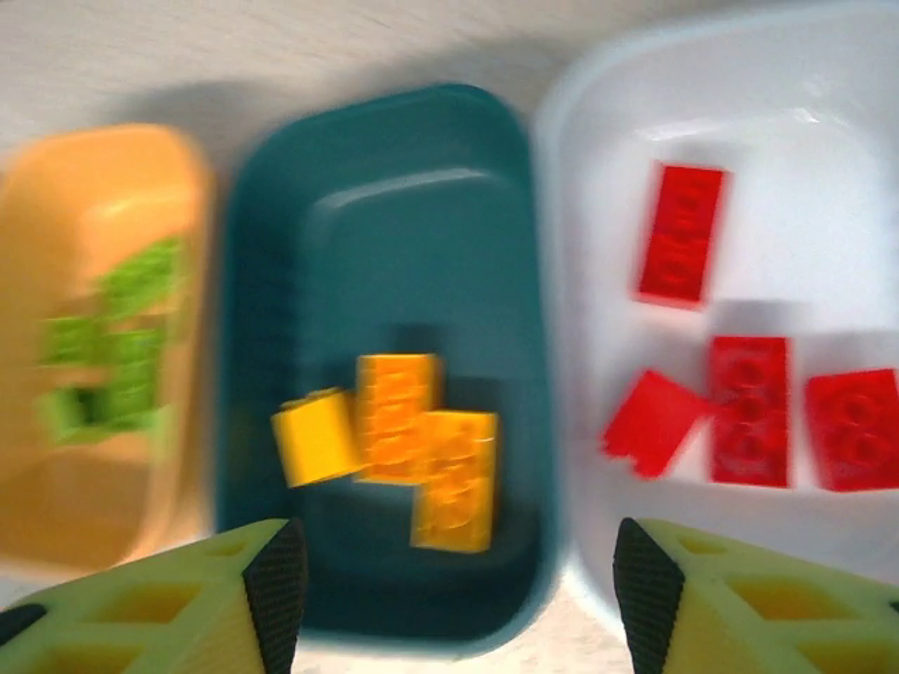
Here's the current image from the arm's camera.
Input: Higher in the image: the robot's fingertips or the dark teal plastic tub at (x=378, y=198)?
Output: the dark teal plastic tub at (x=378, y=198)
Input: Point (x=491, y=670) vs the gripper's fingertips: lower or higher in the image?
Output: lower
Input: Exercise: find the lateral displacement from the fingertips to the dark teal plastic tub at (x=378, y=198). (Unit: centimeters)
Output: left: 4.6
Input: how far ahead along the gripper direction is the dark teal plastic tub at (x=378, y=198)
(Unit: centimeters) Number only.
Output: 25.9
